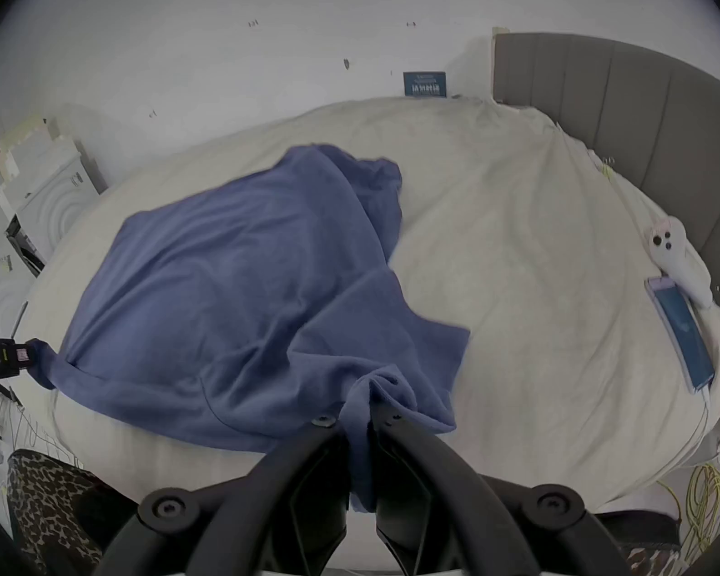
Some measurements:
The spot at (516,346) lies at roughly seven inches from the camera.
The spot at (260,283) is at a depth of ten inches.
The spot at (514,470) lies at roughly five inches from the camera.
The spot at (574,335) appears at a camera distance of seven inches.
